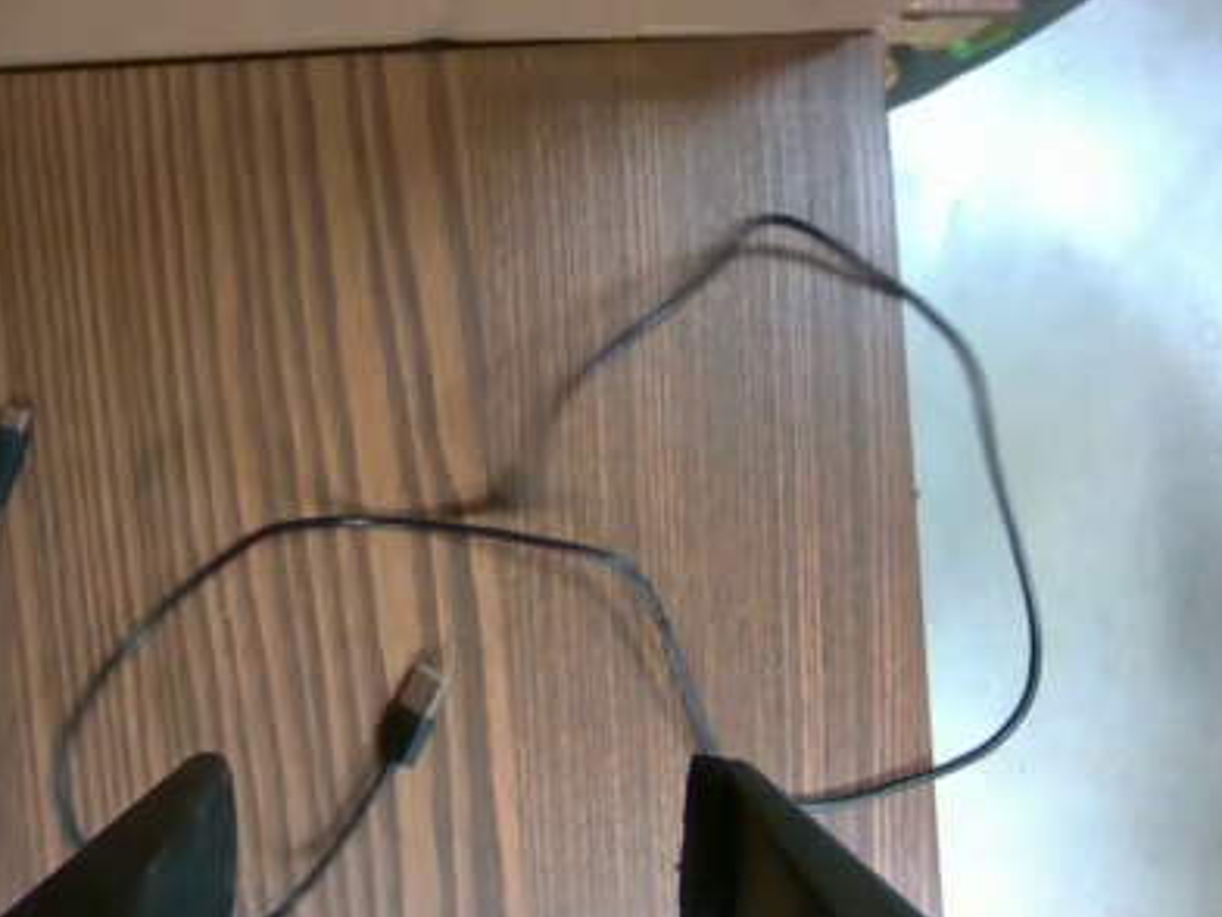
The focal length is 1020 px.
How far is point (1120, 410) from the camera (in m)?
1.200
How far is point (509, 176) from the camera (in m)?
0.318
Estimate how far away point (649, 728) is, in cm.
32.4
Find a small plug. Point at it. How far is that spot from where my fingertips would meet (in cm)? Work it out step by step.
Where the fingertips would meet: pixel (473, 806), depth ≈ 9.5 cm
Small plug: pixel (413, 712), depth ≈ 31.4 cm
Ahead = object depth − fingertip depth = 31.4 − 9.5 = 21.9 cm
Right of the fingertips ≈ -1.9 cm
Down from the fingertips ≈ 5.2 cm
Total distance = √(ahead² + right² + down²) = √(21.9² + (-1.9)² + 5.2²) = 22.6 cm
